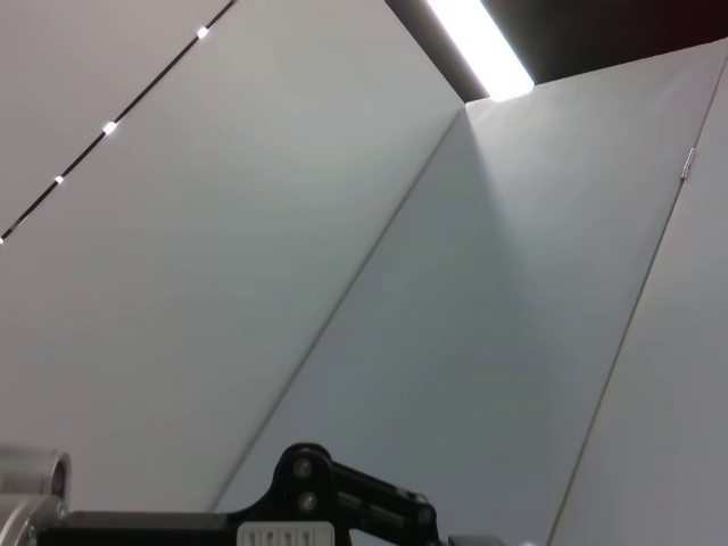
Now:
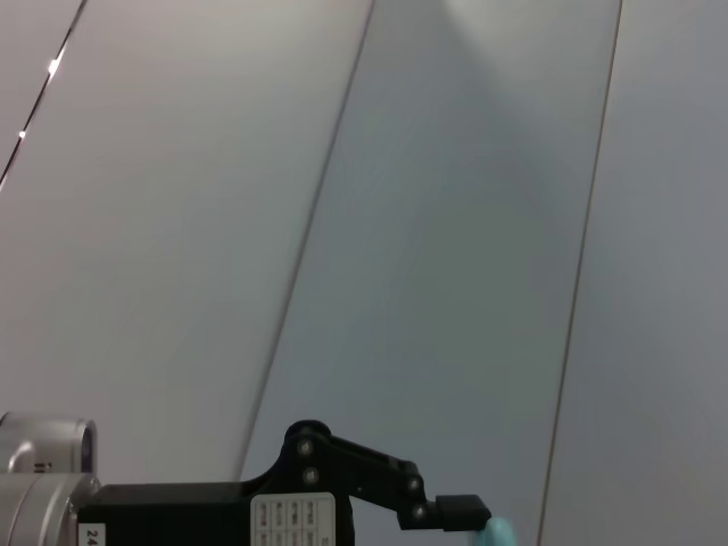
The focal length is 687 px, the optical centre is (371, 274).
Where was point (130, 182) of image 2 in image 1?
[115, 291]
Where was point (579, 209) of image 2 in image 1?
[569, 454]
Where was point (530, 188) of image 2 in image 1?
[522, 412]
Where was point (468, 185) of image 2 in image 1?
[459, 388]
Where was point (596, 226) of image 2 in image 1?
[583, 481]
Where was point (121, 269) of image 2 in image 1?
[72, 378]
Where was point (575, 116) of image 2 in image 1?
[586, 347]
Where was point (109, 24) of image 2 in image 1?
[149, 137]
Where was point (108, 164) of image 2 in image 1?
[99, 268]
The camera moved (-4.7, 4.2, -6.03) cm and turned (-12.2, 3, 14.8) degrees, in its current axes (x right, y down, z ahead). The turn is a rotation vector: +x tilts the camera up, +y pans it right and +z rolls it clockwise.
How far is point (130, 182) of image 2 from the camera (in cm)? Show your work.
Match in image 1: (115, 291)
Lens distortion: small
Without the rotation = (115, 291) rotated by (12.2, -3, -14.8) degrees = (66, 216)
Shift in x = 66 − 130 = -64 px
Pixels from centre = 66 − 371 = -305 px
Depth = (focal length × move right − pixels from centre × move ahead) / shift = (687 × (-4.7) − (-305) × (-6.03)) / (-64) = (-3228.9 − 1839.15) / (-64) = -5068.05 / (-64) = 79.2 cm
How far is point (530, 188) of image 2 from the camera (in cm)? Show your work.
Match in image 1: (522, 412)
Lens distortion: small
Without the rotation = (522, 412) rotated by (12.2, -3, -14.8) degrees = (494, 227)
Shift in y = 227 − 188 = 39 px
Pixels from centre = 227 − 274 = -47 px
Depth = (focal length × move down − pixels from centre × move ahead) / shift = (687 × 4.2 − (-47) × (-6.03)) / 39 = (2885.4 − 283.41) / 39 = 2601.99 / 39 = 66.7 cm
